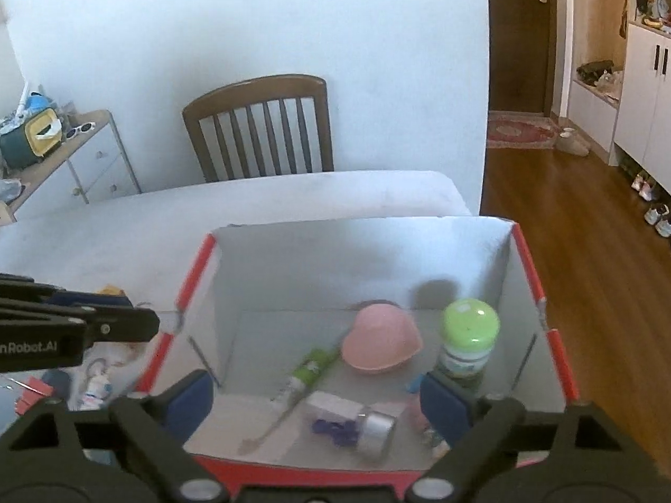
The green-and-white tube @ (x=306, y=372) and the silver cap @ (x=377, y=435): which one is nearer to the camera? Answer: the silver cap
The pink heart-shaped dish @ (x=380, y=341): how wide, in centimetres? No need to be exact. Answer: 6 cm
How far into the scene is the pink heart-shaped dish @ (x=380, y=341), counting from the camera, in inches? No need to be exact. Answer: 14 in
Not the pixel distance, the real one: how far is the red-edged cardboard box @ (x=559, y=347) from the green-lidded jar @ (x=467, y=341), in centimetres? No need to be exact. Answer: 7 cm
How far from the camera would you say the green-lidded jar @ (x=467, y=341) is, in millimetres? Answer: 266 mm
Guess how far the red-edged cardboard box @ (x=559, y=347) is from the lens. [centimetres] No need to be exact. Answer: 22 cm
